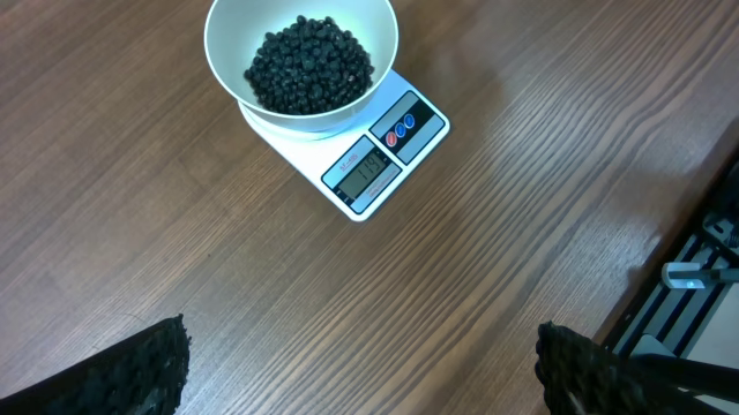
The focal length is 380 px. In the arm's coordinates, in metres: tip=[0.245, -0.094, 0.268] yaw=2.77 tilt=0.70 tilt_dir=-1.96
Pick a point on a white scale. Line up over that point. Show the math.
White scale: at (355, 163)
Spot straight below the gripper: (363, 311)
Offset right in the picture ≈ -0.011 m
Offset up in the picture ≈ 0.145 m
Picture right, in the arm's axes = (cos(yaw), sin(yaw)) = (cos(2.77), sin(2.77)) = (-0.932, 0.363)
Picture up, in the arm's axes = (-sin(yaw), cos(yaw)) = (-0.363, -0.932)
Move = offset right × picture right + offset up × picture up = -0.011 × (-0.932, 0.363) + 0.145 × (-0.363, -0.932) = (-0.042, -0.139) m
Goal = tip + move = (0.245, -0.094) + (-0.042, -0.139) = (0.203, -0.233) m
Length of the move = √((-0.042)² + (-0.139)²) = 0.145 m
Already lined up (within 0.02 m)? 0.145 ≥ 0.02, so no
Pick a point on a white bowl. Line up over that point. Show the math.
White bowl: at (243, 19)
Spot straight below the gripper: (363, 311)
Offset right in the picture ≈ -0.119 m
Offset up in the picture ≈ 0.267 m
Picture right, in the arm's axes = (cos(yaw), sin(yaw)) = (cos(2.77), sin(2.77)) = (-0.932, 0.363)
Picture up, in the arm's axes = (-sin(yaw), cos(yaw)) = (-0.363, -0.932)
Move = offset right × picture right + offset up × picture up = -0.119 × (-0.932, 0.363) + 0.267 × (-0.363, -0.932) = (0.014, -0.292) m
Goal = tip + move = (0.245, -0.094) + (0.014, -0.292) = (0.259, -0.386) m
Length of the move = √(0.014² + (-0.292)²) = 0.292 m
Already lined up (within 0.02 m)? 0.292 ≥ 0.02, so no
